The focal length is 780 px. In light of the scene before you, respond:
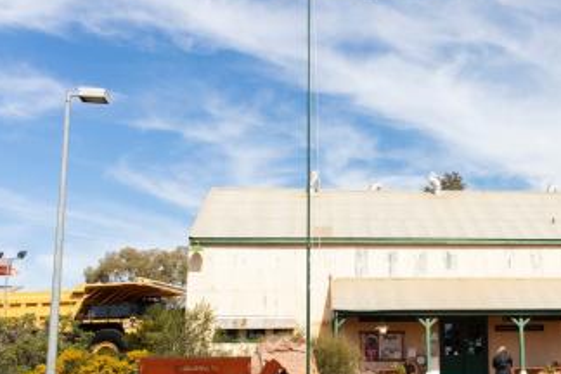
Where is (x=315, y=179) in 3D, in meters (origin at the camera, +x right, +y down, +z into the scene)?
(1.61, -0.34, 35.17)

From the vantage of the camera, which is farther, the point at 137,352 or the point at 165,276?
the point at 165,276

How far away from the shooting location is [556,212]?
3327cm

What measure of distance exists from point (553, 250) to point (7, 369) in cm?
2029

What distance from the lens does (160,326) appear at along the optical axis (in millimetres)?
24272

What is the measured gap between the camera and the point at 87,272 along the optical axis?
7972cm

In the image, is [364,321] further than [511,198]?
No

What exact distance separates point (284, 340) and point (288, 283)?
974 centimetres

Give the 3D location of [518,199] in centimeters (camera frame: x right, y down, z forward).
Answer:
(1082, 60, 3467)

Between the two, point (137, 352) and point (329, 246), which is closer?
point (137, 352)

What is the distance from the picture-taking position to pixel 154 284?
27460mm

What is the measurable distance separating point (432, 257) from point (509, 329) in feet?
13.5

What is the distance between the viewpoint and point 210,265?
30.0 meters

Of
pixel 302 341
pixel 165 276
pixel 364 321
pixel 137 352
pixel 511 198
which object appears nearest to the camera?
pixel 302 341

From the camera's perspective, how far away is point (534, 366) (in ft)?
95.2

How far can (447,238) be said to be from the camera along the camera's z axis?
30.7 m

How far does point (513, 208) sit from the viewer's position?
111ft

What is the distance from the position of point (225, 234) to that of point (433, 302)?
8.29 m

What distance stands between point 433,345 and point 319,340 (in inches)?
379

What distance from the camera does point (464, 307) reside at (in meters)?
27.6

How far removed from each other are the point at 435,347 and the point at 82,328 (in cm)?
1269

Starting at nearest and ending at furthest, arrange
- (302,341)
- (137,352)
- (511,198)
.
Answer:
1. (302,341)
2. (137,352)
3. (511,198)

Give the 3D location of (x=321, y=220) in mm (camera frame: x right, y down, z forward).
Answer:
(1681, 1389, 32007)
